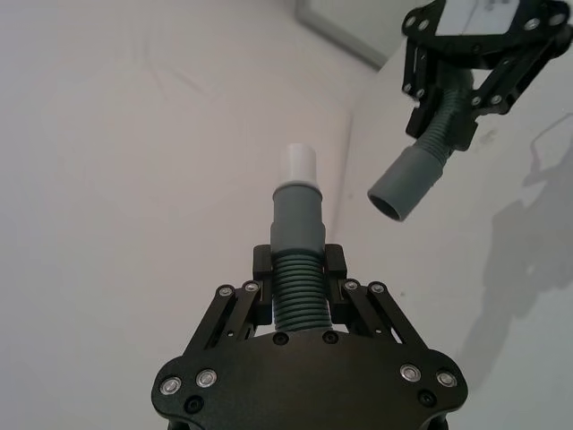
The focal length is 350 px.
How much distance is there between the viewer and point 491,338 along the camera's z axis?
8.61 inches

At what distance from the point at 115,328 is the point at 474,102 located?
0.410 m

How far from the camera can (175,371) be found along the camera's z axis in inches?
3.62

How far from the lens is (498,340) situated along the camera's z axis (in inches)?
8.41

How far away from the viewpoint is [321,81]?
2.700 feet

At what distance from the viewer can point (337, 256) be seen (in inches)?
5.73

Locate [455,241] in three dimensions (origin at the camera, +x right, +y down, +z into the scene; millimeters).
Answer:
(145, 21, 299)

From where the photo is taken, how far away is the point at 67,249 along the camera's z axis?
42.2cm

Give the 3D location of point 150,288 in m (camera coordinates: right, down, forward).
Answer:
(-0.167, 0.090, 0.435)

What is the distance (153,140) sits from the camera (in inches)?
21.54

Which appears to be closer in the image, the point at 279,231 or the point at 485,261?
the point at 279,231

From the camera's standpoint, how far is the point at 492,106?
177 millimetres

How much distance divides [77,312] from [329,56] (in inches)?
31.18

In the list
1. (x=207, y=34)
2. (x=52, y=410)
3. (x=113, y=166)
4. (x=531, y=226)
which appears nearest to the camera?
(x=531, y=226)

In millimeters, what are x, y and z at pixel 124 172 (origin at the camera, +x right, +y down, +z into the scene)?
(-230, -63, 503)

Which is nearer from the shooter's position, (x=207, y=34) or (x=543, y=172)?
(x=543, y=172)

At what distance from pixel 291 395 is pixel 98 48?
2.151ft

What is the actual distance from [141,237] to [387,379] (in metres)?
0.430

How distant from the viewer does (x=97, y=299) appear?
15.95 inches

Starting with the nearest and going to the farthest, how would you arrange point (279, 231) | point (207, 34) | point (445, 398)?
point (445, 398) < point (279, 231) < point (207, 34)

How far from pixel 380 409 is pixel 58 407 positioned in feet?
1.274

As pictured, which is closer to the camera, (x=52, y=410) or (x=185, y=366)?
(x=185, y=366)

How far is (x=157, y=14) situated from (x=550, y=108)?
2.181 ft
